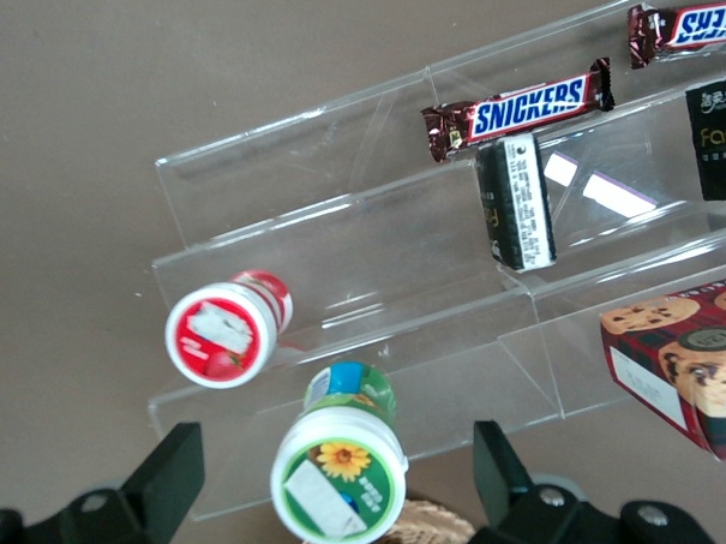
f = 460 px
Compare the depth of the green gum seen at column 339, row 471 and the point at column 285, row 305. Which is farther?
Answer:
the point at column 285, row 305
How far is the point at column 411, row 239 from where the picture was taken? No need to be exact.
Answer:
approx. 32cm
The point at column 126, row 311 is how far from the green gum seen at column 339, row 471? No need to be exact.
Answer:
approx. 32cm
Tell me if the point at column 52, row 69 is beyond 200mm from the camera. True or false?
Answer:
true
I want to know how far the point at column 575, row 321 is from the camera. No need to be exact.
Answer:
approx. 26cm
